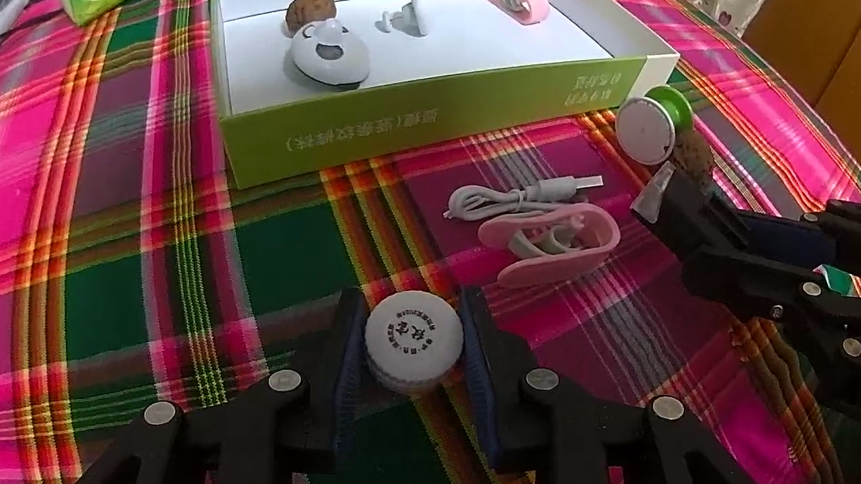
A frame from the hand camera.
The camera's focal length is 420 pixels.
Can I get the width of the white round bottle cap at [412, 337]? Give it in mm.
About 27 millimeters.
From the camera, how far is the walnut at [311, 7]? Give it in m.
About 0.205 meters.
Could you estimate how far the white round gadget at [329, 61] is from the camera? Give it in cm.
About 18.0 centimeters.
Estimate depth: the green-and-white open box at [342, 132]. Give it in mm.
About 151 millimeters.
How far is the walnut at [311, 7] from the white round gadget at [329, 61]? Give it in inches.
About 2.0 inches.
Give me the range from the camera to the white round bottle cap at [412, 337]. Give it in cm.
About 10.7 centimeters.
